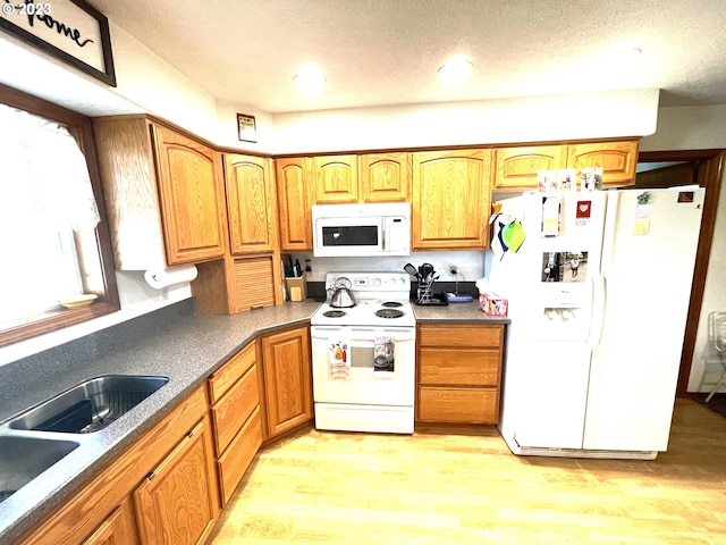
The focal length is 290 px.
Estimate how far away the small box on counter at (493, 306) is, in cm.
201.0
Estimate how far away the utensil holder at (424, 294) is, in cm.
237.7
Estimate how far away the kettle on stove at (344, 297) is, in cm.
231.8
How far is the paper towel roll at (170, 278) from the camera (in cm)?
154.7
